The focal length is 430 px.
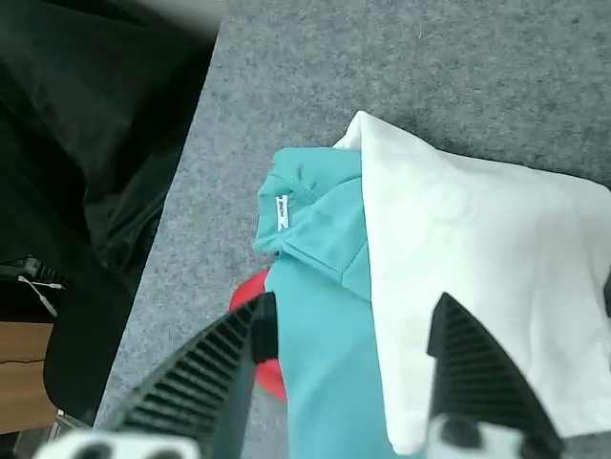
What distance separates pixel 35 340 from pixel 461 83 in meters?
1.347

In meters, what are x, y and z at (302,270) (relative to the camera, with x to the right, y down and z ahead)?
(-0.001, 0.025, 0.272)

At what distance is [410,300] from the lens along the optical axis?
237 mm

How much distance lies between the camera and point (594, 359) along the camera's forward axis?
246 mm

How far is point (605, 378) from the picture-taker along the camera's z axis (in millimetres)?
244

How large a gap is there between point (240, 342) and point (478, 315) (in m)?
0.168

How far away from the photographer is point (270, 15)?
423mm

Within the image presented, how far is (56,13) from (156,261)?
0.355 metres

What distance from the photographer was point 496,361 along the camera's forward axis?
0.316ft

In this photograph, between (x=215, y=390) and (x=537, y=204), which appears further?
(x=537, y=204)

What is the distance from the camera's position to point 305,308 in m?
0.266

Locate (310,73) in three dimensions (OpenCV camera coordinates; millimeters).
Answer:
(6, -141, 389)

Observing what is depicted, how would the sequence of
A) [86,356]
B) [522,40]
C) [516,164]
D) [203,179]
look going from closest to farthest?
[516,164], [522,40], [203,179], [86,356]

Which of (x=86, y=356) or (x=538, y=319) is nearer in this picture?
(x=538, y=319)

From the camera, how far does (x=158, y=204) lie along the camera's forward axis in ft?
1.617

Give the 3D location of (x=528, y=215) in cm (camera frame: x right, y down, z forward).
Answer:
(12.3, -0.8, 23.8)

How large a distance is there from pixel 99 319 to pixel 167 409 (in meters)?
0.748

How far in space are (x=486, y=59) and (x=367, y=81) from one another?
0.302 ft

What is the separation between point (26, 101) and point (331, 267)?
19.09 inches

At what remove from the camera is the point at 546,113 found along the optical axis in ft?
0.981

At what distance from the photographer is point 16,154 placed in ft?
1.747

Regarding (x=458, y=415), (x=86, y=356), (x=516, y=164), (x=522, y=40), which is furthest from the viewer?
(x=86, y=356)

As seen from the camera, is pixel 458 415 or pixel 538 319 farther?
pixel 538 319
